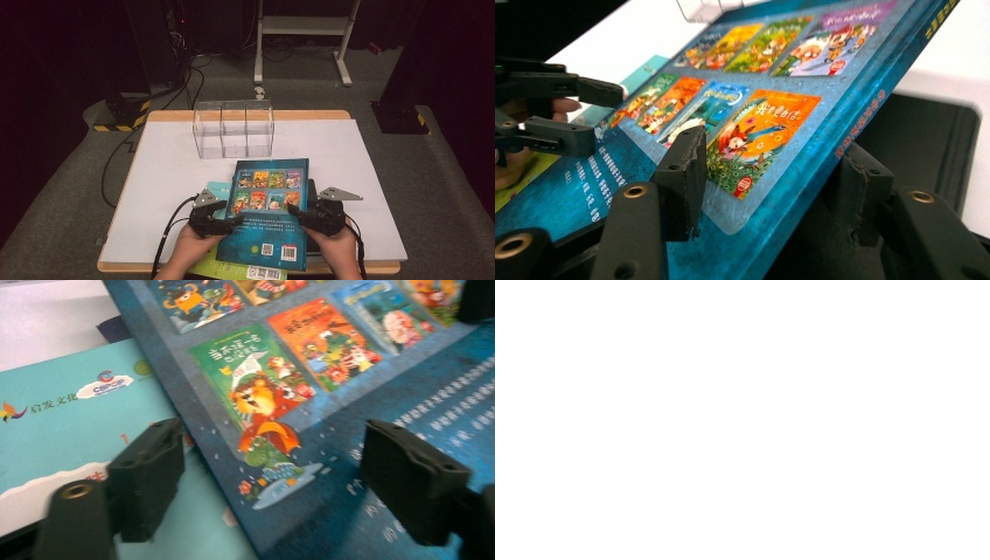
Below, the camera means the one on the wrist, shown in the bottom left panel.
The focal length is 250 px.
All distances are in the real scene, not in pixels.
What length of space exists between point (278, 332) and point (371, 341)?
5.1cm

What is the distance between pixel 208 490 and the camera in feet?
0.33

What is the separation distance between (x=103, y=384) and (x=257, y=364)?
0.07m

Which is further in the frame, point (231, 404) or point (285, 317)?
point (285, 317)

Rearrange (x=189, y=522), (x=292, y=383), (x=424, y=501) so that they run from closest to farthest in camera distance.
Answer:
(x=424, y=501), (x=189, y=522), (x=292, y=383)

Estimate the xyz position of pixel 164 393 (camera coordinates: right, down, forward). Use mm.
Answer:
(-39, -13, 118)

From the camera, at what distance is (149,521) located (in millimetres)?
64

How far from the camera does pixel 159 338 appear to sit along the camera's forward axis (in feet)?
0.41

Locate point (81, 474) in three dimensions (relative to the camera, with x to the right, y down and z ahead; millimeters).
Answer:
(-63, 20, 96)

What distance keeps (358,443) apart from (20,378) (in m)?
0.15

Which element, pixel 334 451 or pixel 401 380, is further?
pixel 401 380

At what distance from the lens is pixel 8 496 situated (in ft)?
0.29

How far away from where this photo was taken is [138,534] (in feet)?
0.21

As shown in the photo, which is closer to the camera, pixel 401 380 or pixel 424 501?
pixel 424 501

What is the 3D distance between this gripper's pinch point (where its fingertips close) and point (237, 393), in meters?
0.02

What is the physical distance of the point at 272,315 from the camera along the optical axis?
137 millimetres

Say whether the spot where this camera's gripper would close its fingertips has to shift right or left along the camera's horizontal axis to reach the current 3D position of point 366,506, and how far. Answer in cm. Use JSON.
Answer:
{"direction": "right", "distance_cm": 3.1}

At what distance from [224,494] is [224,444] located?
0.02 m

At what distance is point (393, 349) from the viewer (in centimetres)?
13.5

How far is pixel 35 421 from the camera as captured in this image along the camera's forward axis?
0.10 metres

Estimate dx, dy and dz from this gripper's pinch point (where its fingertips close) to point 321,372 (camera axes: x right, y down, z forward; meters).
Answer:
(0.026, -0.031, 0.010)

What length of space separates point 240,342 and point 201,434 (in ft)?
0.18

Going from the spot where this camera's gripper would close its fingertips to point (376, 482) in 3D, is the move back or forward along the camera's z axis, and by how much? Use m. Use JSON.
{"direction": "back", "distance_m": 0.033}

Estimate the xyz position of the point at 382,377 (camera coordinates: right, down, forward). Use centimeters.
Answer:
(6.7, -2.2, 12.6)

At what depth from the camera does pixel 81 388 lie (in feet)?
0.37

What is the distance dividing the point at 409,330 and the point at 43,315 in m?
0.23

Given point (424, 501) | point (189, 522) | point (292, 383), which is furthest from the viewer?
point (292, 383)
